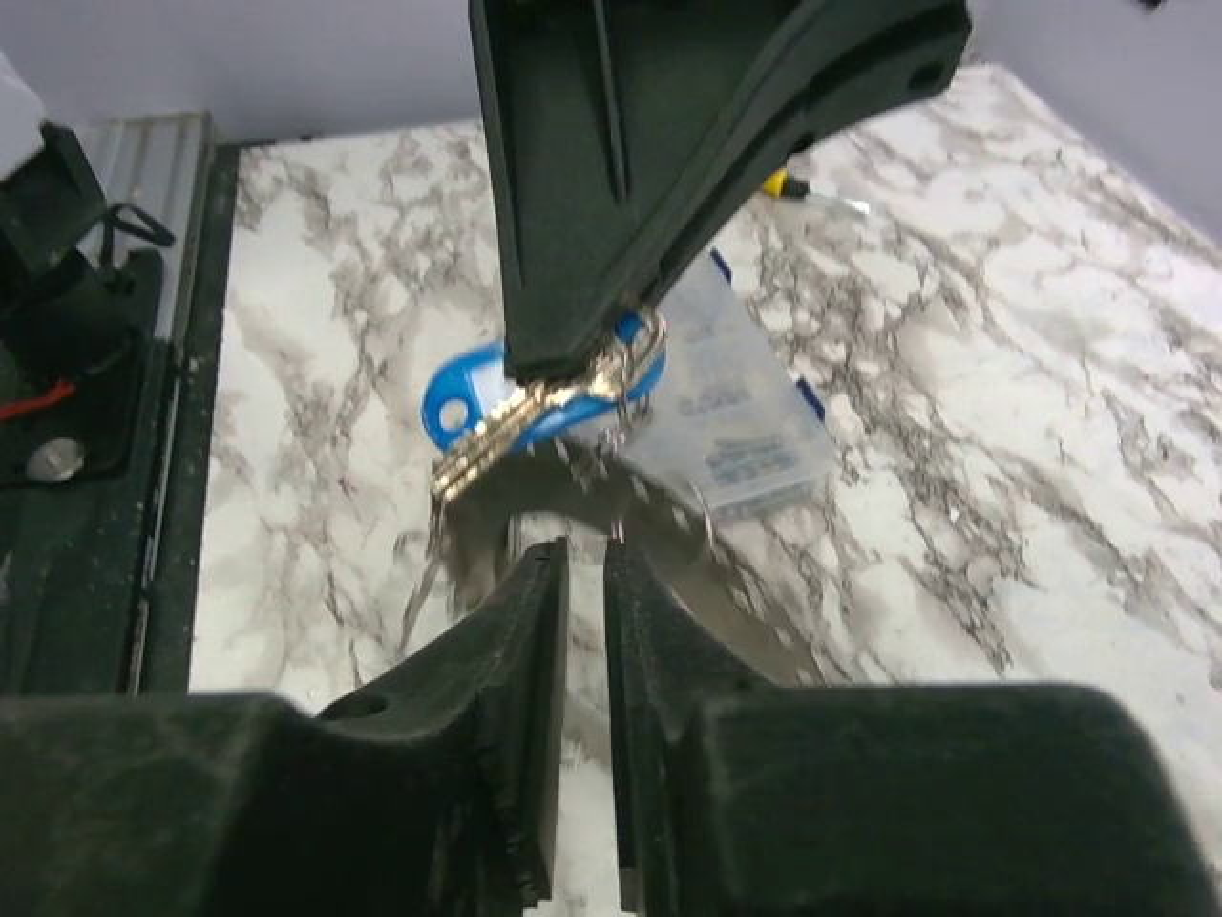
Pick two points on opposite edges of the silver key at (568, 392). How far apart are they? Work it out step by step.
True size ≈ 5.0 cm
Opposite edges: (432, 476), (664, 335)
Size in pixels = sqrt((664 - 432)^2 + (476 - 335)^2) = 271 px
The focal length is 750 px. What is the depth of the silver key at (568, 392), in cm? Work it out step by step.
Distance from the camera = focal length * true size / size in pixels = 750 * 5.0 / 271 = 13.8 cm
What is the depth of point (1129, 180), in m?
0.602
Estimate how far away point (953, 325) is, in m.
0.498
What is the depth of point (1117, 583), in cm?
38.4
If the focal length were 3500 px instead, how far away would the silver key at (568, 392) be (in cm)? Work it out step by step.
Distance from the camera = focal length * true size / size in pixels = 3500 * 5.0 / 271 = 64.6 cm
